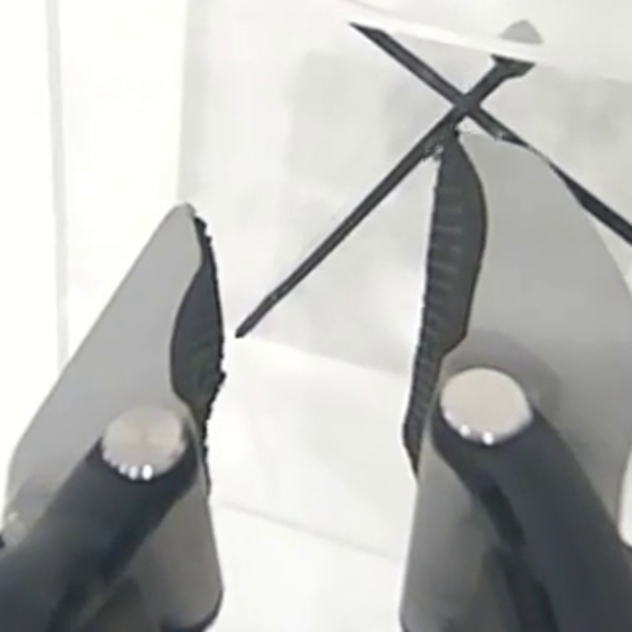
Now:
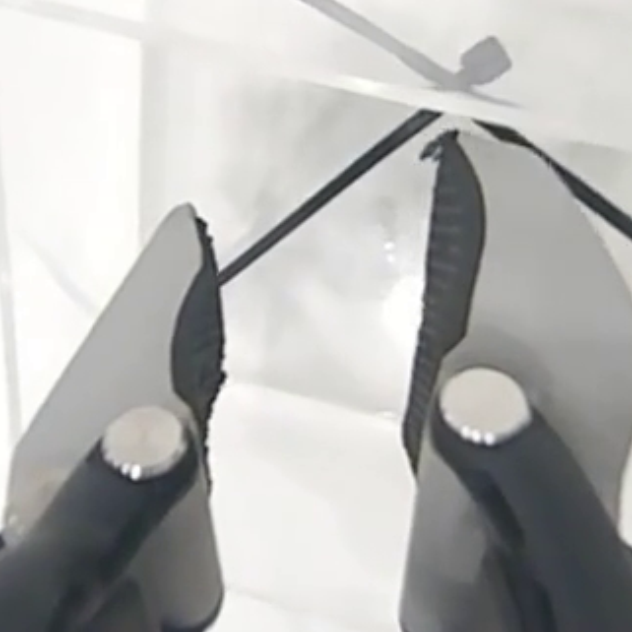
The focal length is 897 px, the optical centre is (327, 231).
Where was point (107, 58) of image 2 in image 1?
[157, 25]
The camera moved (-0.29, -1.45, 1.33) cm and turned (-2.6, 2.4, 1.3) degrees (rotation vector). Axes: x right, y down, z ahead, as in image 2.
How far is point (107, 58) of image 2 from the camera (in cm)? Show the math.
Match in image 1: (157, 25)
Lens distortion: small
With the camera's turn undone = (157, 25) rotated by (2.6, -2.4, -1.3) degrees = (110, -16)
Shift in y = -16 - 58 = -74 px
Pixels from centre = -16 - 231 = -247 px
Depth = (focal length * move down - pixels from centre * move ahead) / shift = (897 * (-1.45) - (-247) * 1.33) / (-74) = (-1300.65 - (-328.51)) / (-74) = -972.14 / (-74) = 13.1 cm
